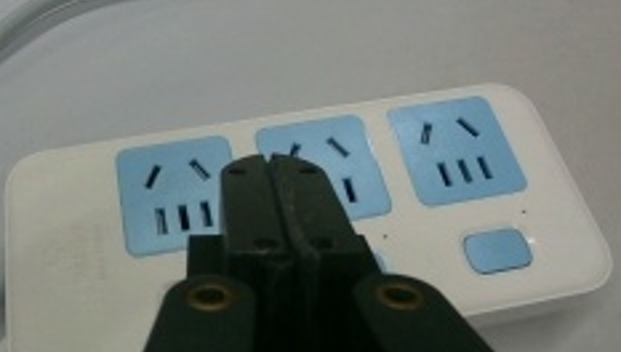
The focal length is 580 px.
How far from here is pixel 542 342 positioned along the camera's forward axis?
19.2 centimetres

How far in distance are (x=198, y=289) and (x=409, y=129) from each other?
0.125 m

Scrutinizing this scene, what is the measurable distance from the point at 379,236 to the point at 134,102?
103mm

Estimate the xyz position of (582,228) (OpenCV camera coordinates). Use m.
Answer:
(0.076, 0.015, 0.178)

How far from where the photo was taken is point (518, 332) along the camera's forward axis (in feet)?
0.629

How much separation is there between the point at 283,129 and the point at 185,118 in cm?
4.9

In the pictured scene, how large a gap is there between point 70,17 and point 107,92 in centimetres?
4.1

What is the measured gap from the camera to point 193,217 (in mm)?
159

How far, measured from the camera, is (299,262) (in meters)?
0.077

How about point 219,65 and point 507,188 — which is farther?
point 219,65

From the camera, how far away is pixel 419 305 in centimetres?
7.4

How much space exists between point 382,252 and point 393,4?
0.419 ft

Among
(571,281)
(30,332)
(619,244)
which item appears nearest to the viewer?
(30,332)

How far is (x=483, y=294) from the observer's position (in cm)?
16.4

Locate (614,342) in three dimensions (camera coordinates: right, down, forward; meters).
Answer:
(0.092, 0.051, 0.196)

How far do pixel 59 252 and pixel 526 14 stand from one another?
0.211 meters

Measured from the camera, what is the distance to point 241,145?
0.172 m

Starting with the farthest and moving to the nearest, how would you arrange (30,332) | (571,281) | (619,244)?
(619,244)
(571,281)
(30,332)

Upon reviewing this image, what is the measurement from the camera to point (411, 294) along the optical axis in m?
0.076

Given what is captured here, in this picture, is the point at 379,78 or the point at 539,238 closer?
the point at 539,238

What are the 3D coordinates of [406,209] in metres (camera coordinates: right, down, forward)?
(0.026, 0.009, 0.171)

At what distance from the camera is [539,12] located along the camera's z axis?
26.0cm

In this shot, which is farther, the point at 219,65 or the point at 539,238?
the point at 219,65
